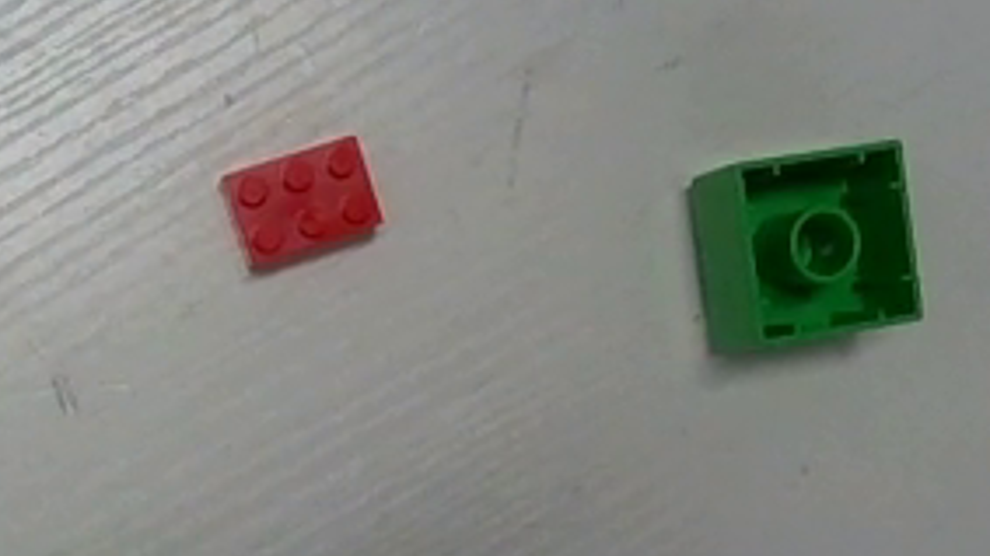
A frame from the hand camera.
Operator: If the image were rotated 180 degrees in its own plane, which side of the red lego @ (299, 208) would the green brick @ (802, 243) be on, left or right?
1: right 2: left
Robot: 2
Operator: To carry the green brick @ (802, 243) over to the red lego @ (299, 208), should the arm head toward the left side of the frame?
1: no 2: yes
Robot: 2
